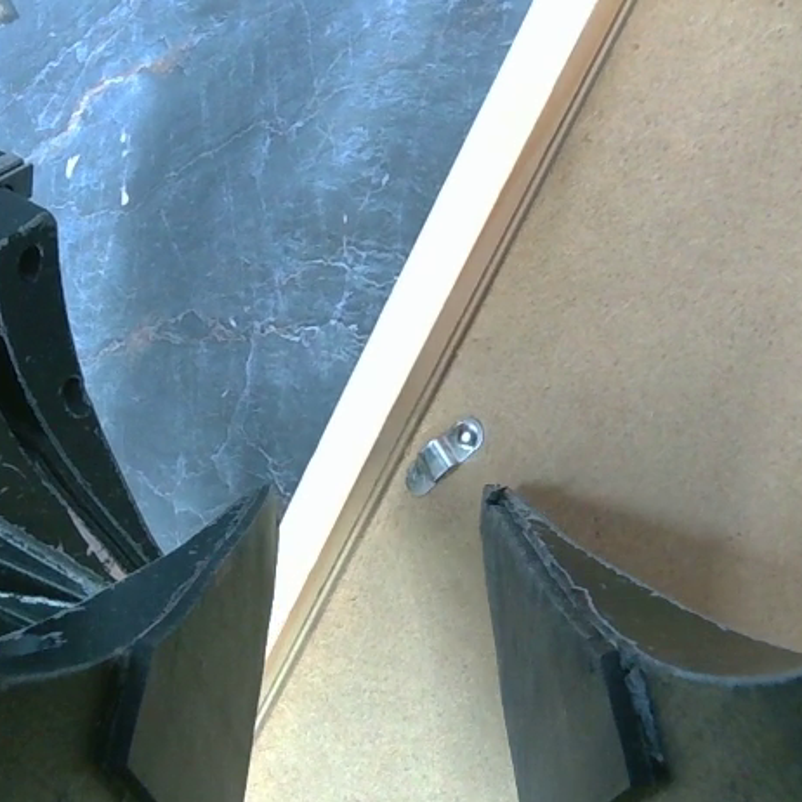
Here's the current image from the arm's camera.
Q1. Am I to the right of the small silver metal clip at pixel (445, 455), meaning I should slide left?
A1. no

Q2. Along the direction of approach, how far does the small silver metal clip at pixel (445, 455) lie ahead of the tips? No need to be exact. Write numbers in words.
A2. twenty-three millimetres

